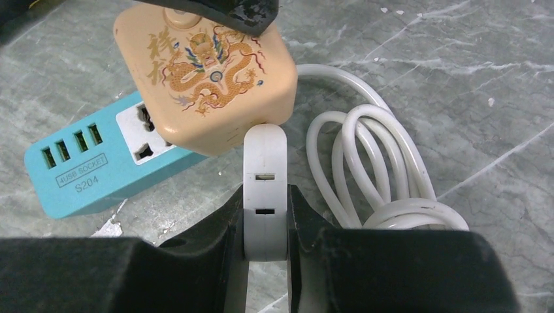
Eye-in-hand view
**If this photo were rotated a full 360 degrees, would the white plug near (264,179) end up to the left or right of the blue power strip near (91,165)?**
right

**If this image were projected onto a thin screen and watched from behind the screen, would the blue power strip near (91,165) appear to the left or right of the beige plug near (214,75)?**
right

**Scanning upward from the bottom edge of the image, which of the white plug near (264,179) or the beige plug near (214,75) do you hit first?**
the white plug

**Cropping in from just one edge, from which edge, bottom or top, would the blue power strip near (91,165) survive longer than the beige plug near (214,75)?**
top

